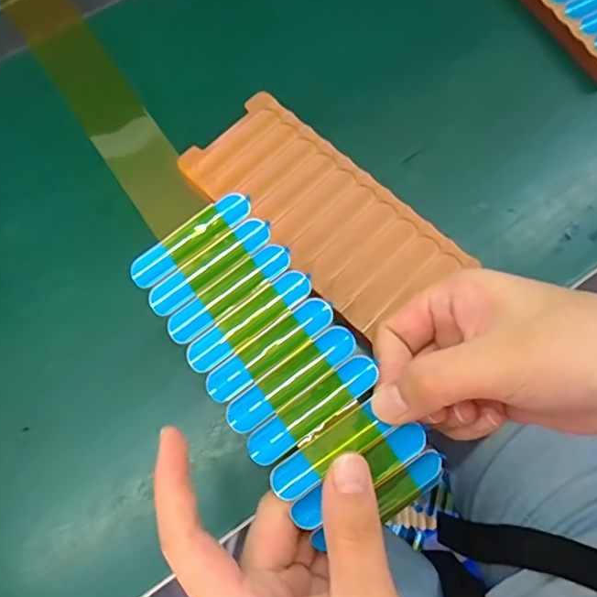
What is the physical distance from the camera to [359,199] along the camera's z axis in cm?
32.3

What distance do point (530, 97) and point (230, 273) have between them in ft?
0.818

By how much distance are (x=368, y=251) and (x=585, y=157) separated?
0.507 ft

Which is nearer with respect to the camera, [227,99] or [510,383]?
[510,383]

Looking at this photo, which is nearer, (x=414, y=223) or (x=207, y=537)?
(x=207, y=537)

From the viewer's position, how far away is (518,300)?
0.734 feet

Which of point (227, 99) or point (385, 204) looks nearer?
point (385, 204)

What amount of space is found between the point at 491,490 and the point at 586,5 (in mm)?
391

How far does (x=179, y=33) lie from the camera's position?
393 millimetres

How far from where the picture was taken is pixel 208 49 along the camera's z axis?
39.4 cm

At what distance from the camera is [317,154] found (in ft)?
1.100

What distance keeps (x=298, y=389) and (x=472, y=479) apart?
1.165 feet

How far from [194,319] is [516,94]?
268 mm

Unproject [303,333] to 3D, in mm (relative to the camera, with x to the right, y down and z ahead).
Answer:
(2, 15, 240)

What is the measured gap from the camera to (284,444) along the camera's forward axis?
0.748ft

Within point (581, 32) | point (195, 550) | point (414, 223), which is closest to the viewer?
point (195, 550)

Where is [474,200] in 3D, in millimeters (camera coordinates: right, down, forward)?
(106, -59, 337)

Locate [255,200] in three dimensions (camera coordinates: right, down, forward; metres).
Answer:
(-0.025, -0.057, 0.326)

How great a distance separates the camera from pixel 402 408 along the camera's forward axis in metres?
0.217

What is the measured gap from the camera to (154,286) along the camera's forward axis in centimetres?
25.3

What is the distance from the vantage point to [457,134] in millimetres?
361

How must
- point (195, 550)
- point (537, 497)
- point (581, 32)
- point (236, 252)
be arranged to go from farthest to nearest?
point (537, 497), point (581, 32), point (236, 252), point (195, 550)
